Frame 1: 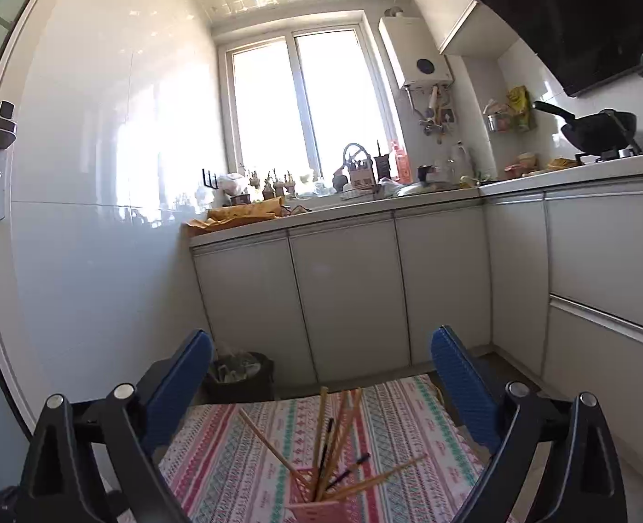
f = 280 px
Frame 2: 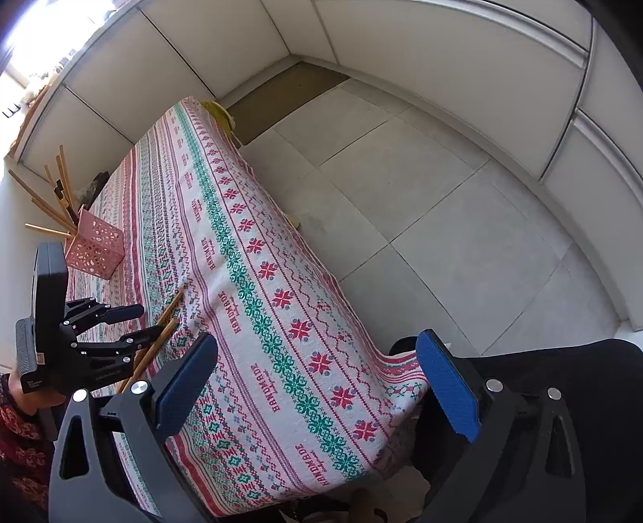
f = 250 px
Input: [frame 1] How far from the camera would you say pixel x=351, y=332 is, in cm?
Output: About 108.6 cm from the camera.
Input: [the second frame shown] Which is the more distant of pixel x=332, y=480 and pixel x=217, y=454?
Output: I think pixel x=217, y=454.
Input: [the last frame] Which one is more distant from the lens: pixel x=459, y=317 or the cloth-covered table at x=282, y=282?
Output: It's pixel x=459, y=317.
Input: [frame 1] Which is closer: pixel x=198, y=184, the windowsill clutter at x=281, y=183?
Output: Pixel x=198, y=184 sits closer.
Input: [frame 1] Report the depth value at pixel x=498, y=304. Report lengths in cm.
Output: It's roughly 101.2 cm from the lens.
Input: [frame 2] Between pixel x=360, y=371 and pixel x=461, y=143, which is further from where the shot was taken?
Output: pixel x=461, y=143
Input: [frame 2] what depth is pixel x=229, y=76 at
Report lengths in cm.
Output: It's 79.2 cm away.
